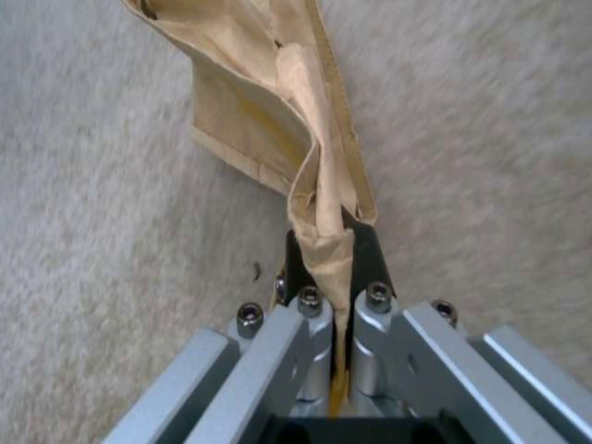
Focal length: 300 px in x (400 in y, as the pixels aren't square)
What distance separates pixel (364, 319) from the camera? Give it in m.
0.090 meters
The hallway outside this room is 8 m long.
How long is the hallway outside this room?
8 m
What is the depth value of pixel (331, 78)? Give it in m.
0.151 meters
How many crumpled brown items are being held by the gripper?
One
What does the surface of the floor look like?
Speckled and carpet-like
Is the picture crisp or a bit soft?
A bit soft and grainy
